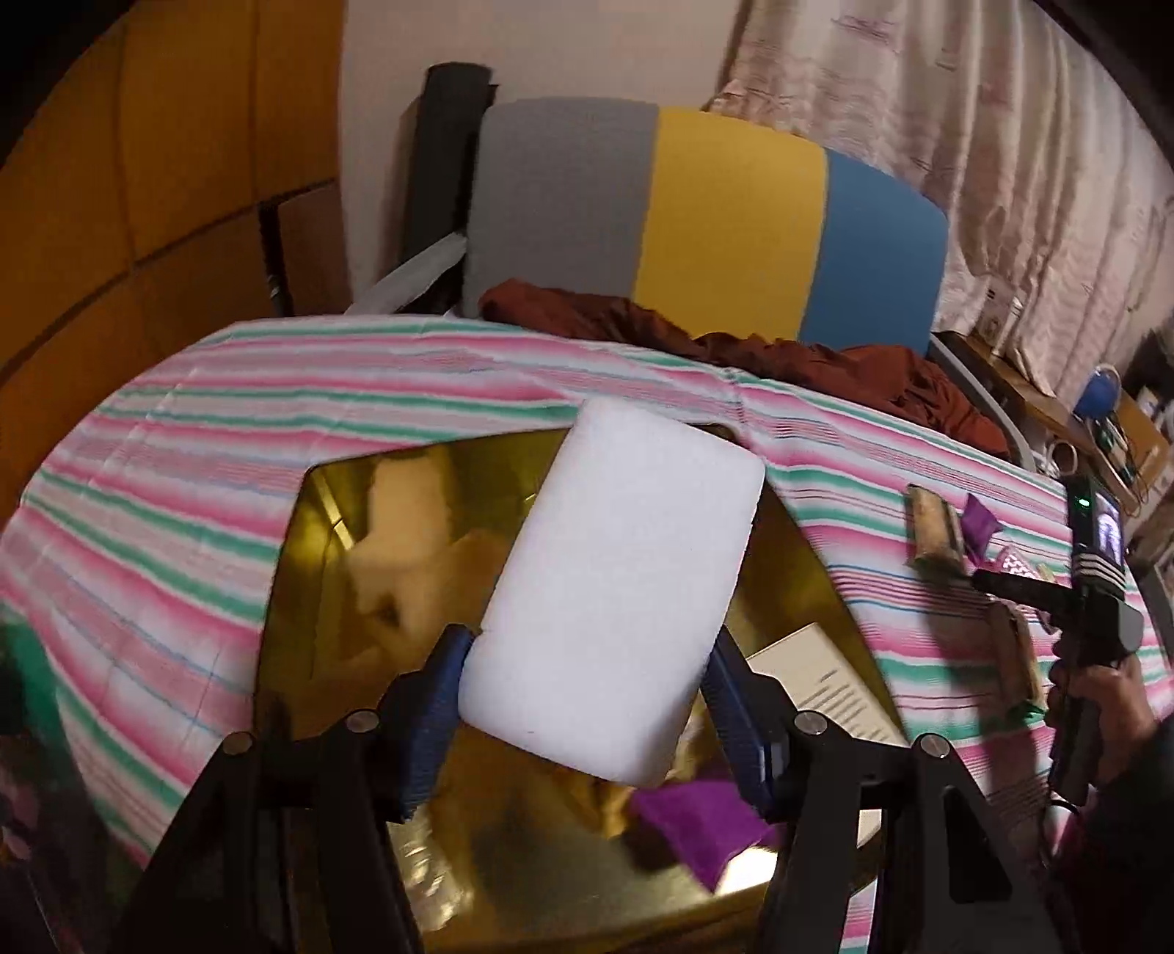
Considering only the white foam block at <616, 587> and the white printed card at <829, 682>, is the white foam block at <616, 587> in the background or the foreground? -> the foreground
If the camera's far clipping plane were pulled steadily inward, which of the white printed card at <829, 682> or the white foam block at <616, 587> would get clipped first? -> the white printed card
Would a right-to-left scan of this photo reach the white foam block at <616, 587> before the white printed card at <829, 682>? -> no
